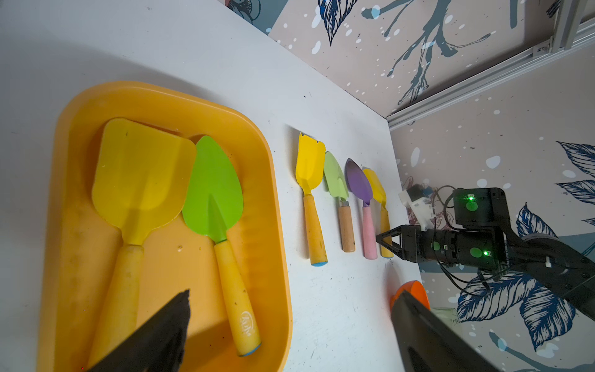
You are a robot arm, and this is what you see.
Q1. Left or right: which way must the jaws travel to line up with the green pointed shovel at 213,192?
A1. Left

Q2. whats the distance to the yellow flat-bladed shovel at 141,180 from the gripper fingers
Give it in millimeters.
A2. 169 millimetres

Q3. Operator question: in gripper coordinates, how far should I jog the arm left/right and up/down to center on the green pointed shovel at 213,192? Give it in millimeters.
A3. 89 millimetres left, 26 millimetres down

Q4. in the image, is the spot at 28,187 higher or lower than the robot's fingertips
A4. Higher

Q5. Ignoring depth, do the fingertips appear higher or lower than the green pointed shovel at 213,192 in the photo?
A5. Lower

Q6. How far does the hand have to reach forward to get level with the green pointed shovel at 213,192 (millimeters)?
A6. 139 millimetres

